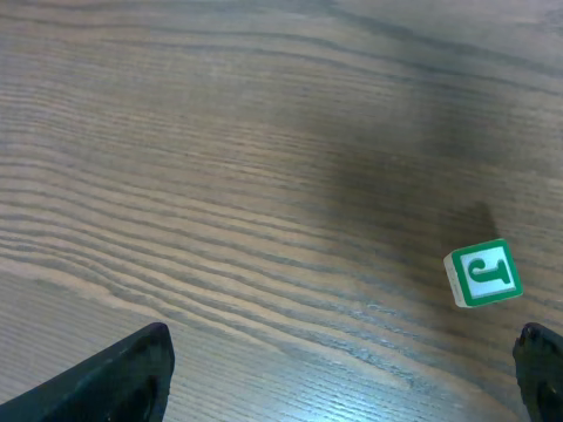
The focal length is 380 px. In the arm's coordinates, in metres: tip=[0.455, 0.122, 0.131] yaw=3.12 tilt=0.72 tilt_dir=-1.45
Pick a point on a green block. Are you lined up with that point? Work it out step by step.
Green block: at (480, 264)
Where the gripper would land, going straight down: (365, 326)
Offset right in the picture ≈ 0.061 m
Offset up in the picture ≈ 0.032 m
Picture right, in the arm's axes = (cos(yaw), sin(yaw)) = (cos(3.12), sin(3.12)) = (-1.000, 0.022)
Picture up, in the arm's axes = (-sin(yaw), cos(yaw)) = (-0.022, -1.000)
Move = offset right * picture right + offset up * picture up = 0.061 * (-1.000, 0.022) + 0.032 * (-0.022, -1.000) = (-0.062, -0.031) m
New position = tip + move = (0.455, 0.122) + (-0.062, -0.031) = (0.393, 0.091) m
Distance to move = sqrt((-0.062)^2 + (-0.031)^2) = 0.069 m
Lined up (within 0.02 m)? 0.069 >= 0.02, so no
